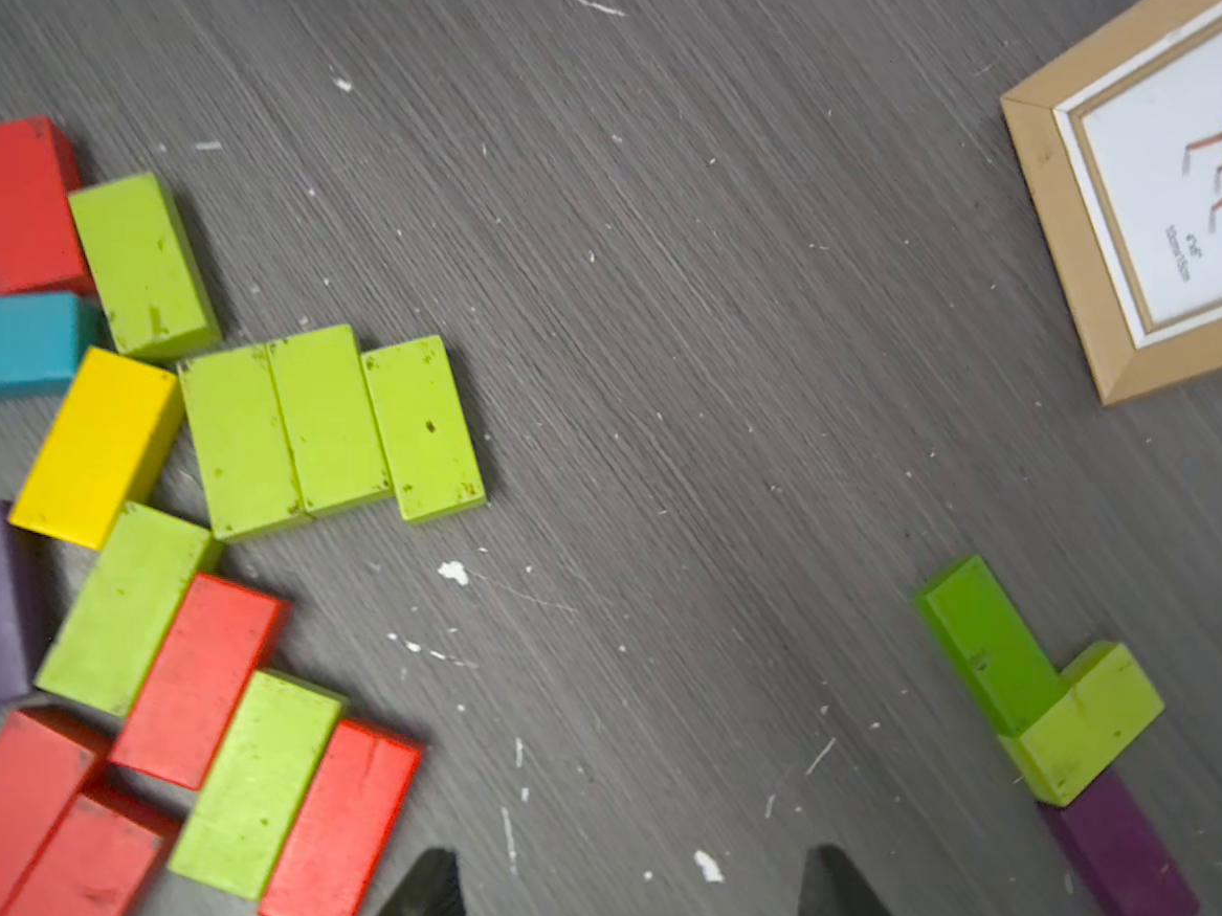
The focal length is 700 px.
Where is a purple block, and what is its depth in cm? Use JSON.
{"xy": [1110, 843], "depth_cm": 25.6}
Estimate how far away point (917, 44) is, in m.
0.330
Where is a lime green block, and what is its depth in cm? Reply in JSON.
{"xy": [258, 777], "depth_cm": 22.3}
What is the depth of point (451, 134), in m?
0.290
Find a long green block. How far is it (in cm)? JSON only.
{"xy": [160, 550], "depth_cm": 23.2}
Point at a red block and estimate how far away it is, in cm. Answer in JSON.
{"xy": [216, 646], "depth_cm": 22.9}
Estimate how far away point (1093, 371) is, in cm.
29.4
